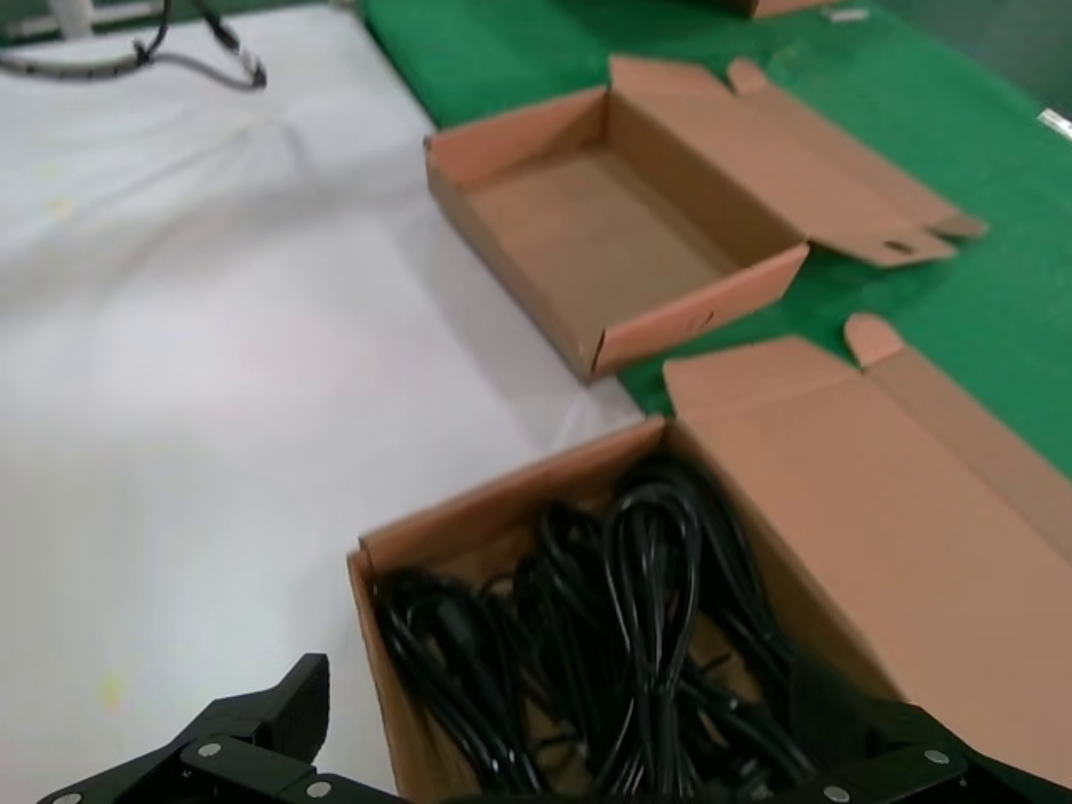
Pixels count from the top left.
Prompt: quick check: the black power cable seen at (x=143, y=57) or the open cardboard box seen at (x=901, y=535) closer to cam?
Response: open cardboard box

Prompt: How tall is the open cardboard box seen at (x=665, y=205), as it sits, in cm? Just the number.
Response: 5.6

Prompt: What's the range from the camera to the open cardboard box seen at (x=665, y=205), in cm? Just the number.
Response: 55.3

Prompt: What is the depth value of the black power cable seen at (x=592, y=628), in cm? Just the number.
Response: 30.3

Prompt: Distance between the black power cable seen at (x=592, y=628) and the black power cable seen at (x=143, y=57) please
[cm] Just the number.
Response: 61.0

